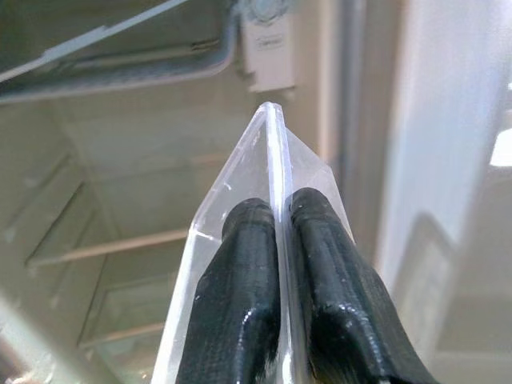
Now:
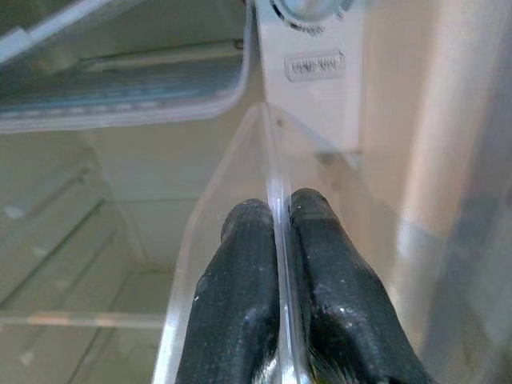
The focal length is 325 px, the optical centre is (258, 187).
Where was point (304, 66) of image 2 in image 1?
[265, 42]
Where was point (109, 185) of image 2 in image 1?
[86, 169]
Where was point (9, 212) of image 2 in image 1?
[26, 182]
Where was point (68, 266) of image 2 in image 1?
[69, 232]
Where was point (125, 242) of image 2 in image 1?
[104, 219]
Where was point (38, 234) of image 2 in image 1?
[46, 203]
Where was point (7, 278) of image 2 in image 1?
[33, 234]
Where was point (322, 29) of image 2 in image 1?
[272, 23]
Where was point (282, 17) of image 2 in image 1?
[256, 17]
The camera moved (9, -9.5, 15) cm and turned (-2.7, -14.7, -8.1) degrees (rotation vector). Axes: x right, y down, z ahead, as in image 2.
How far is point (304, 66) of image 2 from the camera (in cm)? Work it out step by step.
In image 1: (265, 42)
Lens distortion: small
With the camera's turn undone = (265, 42) rotated by (2.7, 14.7, 8.1) degrees = (375, 24)
Disparity in x = 375 − 304 = 71 px
Pixels from centre = 375 − 258 = 117 px
Depth = (focal length × move right − pixels from centre × move ahead) ÷ disparity = (325 × 9 − 117 × 15) ÷ 71 = (2925 − 1755) ÷ 71 = 1170 ÷ 71 = 16.5 cm
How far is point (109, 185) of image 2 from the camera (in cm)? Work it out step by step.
In image 1: (86, 169)
Lens distortion: small
With the camera's turn undone = (86, 169) rotated by (2.7, 14.7, 8.1) degrees = (186, 139)
Disparity in x = 186 − 109 = 77 px
Pixels from centre = 186 − 258 = -72 px
Depth = (focal length × move right − pixels from centre × move ahead) ÷ disparity = (325 × 9 − (-72) × 15) ÷ 77 = (2925 − (-1080)) ÷ 77 = 4005 ÷ 77 = 52.0 cm
